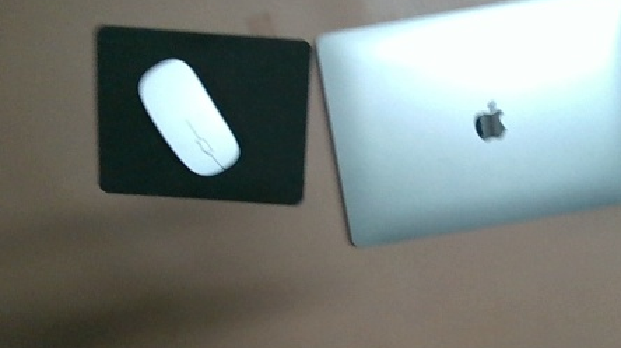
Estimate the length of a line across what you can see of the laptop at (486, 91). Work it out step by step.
Physical span ≈ 21.1 cm
Edges: (472, 7), (509, 220)
Span in pixels = √((509 - 472)² + (220 - 7)²) = 216 px
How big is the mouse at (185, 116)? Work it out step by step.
Physical span ≈ 11.6 cm
Edges: (154, 64), (220, 172)
Span in pixels = √((220 - 154)² + (172 - 64)²) = 127 px
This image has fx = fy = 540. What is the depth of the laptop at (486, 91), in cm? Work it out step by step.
Depth = focal length × physical span / span in pixels = 540 × 21.1 / 216 = 52.8 cm
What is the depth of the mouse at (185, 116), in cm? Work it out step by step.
Depth = focal length × physical span / span in pixels = 540 × 11.6 / 127 = 49.3 cm
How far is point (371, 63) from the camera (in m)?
0.515
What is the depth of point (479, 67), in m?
0.518
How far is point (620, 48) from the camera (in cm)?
51.7
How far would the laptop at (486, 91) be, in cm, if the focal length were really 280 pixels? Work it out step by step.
Depth = focal length × physical span / span in pixels = 280 × 21.1 / 216 = 27.4 cm
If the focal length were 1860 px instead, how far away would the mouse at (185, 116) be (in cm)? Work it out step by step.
Depth = focal length × physical span / span in pixels = 1860 × 11.6 / 127 = 169.9 cm
